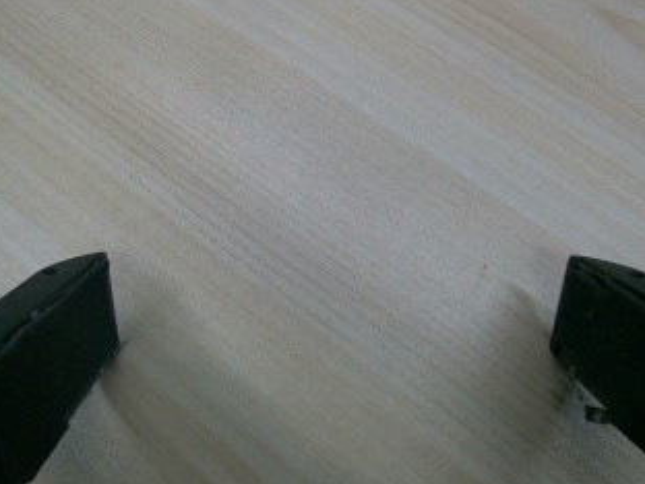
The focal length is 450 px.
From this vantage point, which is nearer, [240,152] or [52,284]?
[52,284]

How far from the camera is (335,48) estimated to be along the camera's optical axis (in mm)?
128

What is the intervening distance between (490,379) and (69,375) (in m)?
0.086

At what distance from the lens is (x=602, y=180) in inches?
4.76

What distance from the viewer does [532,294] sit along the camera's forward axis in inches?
4.35

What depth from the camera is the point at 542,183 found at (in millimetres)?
120

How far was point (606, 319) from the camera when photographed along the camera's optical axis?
76 mm

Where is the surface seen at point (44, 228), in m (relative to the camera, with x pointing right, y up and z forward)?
(-0.069, 0.003, 0.106)

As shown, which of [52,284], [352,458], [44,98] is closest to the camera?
[52,284]

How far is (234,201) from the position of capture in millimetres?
112

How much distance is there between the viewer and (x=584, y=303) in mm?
81

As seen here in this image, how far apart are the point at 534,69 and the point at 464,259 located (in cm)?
6.2

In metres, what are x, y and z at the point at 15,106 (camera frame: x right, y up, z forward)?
(-0.083, 0.037, 0.115)

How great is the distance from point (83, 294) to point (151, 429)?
0.134 ft

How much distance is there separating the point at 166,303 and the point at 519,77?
0.113 metres

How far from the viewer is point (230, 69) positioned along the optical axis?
0.406 ft

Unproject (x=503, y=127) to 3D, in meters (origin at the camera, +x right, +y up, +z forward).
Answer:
(0.048, 0.031, 0.124)

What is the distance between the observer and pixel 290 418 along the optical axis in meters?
0.098

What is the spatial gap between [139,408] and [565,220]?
0.366 ft

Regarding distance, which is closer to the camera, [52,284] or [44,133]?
[52,284]

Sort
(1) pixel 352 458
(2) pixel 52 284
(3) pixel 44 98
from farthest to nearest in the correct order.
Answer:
(3) pixel 44 98 → (1) pixel 352 458 → (2) pixel 52 284

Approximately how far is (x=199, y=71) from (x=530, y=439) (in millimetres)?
122
